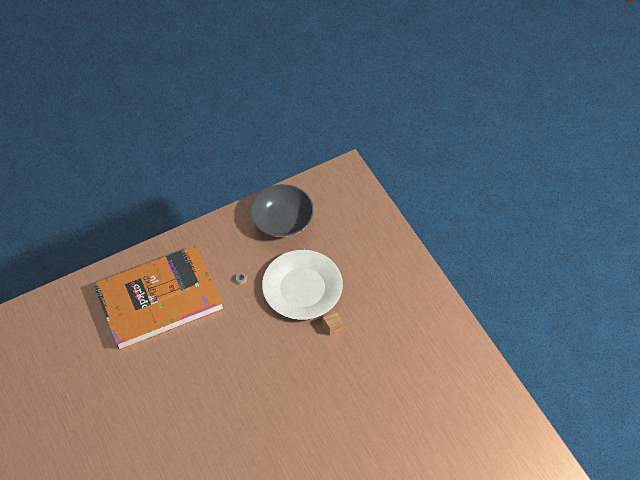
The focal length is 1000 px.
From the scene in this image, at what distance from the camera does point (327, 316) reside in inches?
74.74

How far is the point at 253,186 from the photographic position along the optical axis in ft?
9.37

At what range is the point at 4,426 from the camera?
5.937 feet

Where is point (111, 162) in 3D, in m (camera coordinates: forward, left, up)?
(2.900, 0.602, 0.224)

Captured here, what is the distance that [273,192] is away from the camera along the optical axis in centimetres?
205.9

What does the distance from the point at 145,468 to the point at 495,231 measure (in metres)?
1.35

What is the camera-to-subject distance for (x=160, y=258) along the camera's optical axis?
1.97 meters

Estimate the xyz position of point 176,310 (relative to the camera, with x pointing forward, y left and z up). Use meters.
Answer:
(1.911, 0.273, -0.134)

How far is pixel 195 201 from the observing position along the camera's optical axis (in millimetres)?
2827

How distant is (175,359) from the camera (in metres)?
1.88

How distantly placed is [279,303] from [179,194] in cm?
99.4

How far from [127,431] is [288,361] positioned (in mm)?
319

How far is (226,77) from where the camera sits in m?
3.08

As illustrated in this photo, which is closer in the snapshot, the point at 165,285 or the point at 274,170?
the point at 165,285

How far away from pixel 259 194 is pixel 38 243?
966 millimetres

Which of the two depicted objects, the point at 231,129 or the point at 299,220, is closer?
the point at 299,220

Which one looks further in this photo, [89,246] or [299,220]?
[89,246]
